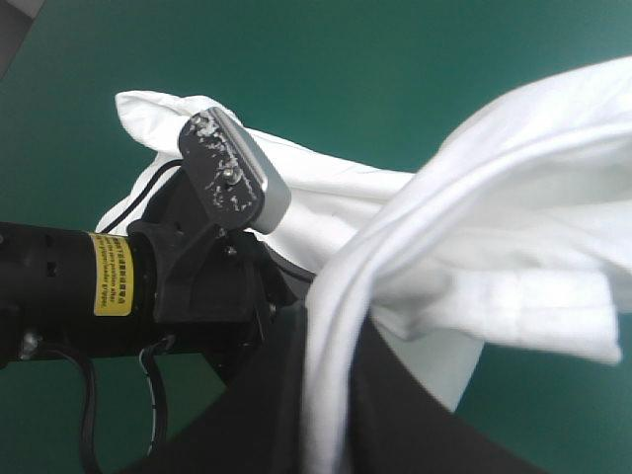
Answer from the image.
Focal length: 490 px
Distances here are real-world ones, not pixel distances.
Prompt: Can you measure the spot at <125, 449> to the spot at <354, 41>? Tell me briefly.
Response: It comes to 35.4 centimeters.

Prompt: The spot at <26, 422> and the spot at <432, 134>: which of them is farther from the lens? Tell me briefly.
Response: The spot at <26, 422> lies farther out.

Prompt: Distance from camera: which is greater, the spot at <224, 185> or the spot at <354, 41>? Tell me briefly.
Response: The spot at <354, 41> is further.

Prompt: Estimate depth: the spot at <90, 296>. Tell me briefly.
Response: 19.1 centimeters or so.

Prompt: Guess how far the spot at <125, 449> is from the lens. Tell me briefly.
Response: The depth is 36.4 centimeters.

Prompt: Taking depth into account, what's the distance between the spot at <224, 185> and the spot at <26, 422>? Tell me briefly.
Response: Approximately 37.1 centimeters.

